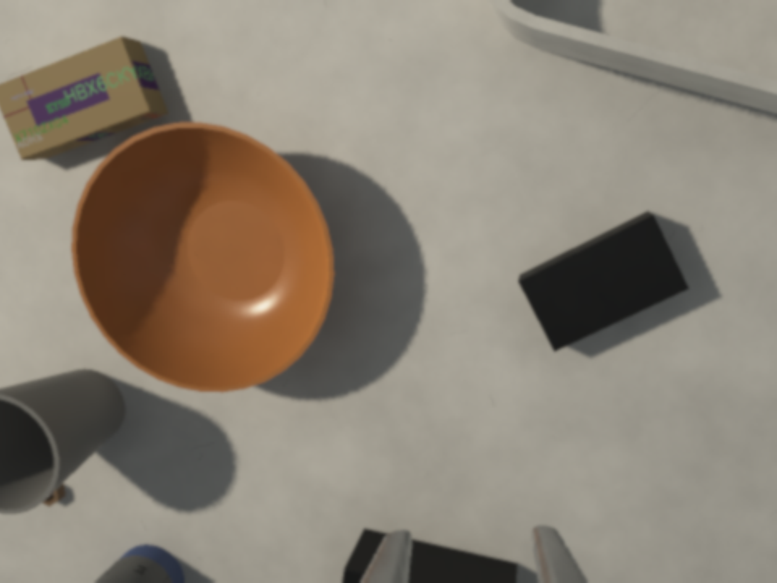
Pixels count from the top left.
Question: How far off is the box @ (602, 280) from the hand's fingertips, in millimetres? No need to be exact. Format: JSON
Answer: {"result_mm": 277}

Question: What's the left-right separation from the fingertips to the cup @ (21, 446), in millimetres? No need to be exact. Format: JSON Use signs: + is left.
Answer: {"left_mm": 297}

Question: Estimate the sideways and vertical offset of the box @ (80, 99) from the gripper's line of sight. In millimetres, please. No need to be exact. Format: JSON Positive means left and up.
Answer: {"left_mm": 240, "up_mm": 95}

